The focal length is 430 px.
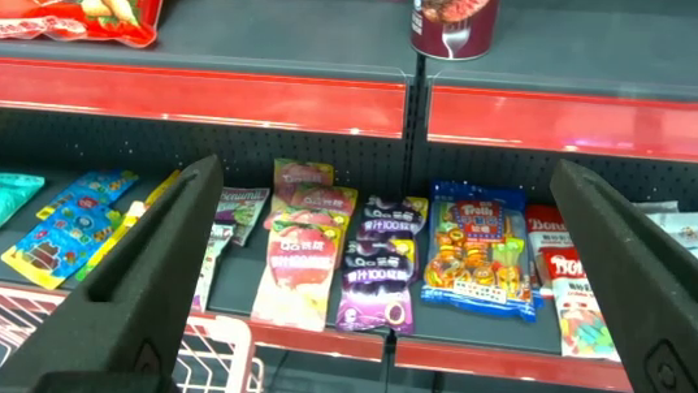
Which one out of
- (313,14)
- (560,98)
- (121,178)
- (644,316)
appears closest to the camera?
(644,316)

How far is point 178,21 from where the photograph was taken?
38.3cm

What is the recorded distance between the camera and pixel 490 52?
32.2cm

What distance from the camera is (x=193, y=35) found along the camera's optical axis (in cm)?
36.1

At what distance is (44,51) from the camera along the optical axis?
1.159ft

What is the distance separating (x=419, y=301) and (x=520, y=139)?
1.257 ft

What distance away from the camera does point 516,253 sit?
65.6cm

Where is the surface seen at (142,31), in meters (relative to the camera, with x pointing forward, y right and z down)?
(0.345, -0.167, -0.133)

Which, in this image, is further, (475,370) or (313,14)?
(475,370)

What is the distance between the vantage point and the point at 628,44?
0.322m

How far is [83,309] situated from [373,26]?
1.118ft

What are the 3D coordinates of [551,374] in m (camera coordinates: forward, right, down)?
(0.587, 0.285, 0.249)

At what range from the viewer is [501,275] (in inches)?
24.73

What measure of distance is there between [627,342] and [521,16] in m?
0.344

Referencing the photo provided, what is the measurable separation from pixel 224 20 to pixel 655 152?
1.196 feet

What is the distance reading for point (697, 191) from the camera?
72.0 centimetres

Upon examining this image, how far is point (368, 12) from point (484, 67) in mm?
139

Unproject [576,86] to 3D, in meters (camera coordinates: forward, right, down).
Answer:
(0.284, 0.156, -0.075)

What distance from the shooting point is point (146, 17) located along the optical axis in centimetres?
35.3

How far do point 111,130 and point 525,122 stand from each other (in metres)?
0.750

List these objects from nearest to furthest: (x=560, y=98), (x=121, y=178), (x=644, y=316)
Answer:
(x=644, y=316), (x=560, y=98), (x=121, y=178)

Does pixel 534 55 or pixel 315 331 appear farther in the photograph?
pixel 315 331

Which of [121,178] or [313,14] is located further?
[121,178]
